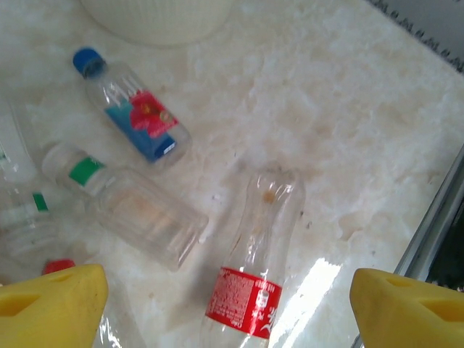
1. If the blue-capped bottle at 117,90 and the red label at 243,302 were both pushed leftward across the camera's view, which of the blue-capped bottle at 117,90 or the red label at 243,302 would be in the lead?
the blue-capped bottle
2. Assuming x increases rightward, does the blue-capped bottle at 117,90 have a smaller x-coordinate than the image's centre pixel?
yes
